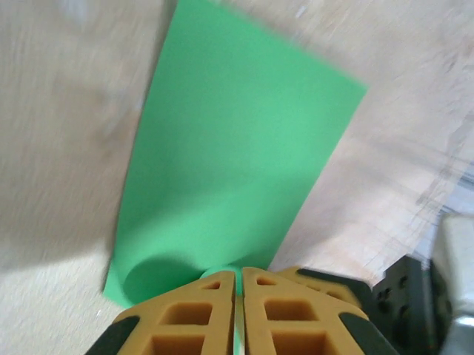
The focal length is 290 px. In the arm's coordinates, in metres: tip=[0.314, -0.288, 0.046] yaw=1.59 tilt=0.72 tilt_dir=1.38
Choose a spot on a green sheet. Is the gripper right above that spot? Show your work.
Green sheet: at (246, 117)
Where the gripper would land: (186, 231)
Offset right in the image ≈ 0.029 m
Offset up in the image ≈ 0.039 m
Image right, in the arm's axes = (cos(yaw), sin(yaw)) = (cos(1.59), sin(1.59)) = (-0.019, 1.000)
Image up, in the arm's axes = (-sin(yaw), cos(yaw)) = (-1.000, -0.019)
Move = offset right × image right + offset up × image up = 0.029 × (-0.019, 1.000) + 0.039 × (-1.000, -0.019) = (-0.040, 0.028) m
Target = tip + move = (0.314, -0.288) + (-0.040, 0.028) = (0.274, -0.260) m
Length of the move = √((-0.040)² + 0.028²) = 0.049 m
Lined up (within 0.02 m)? 0.049 ≥ 0.02, so no
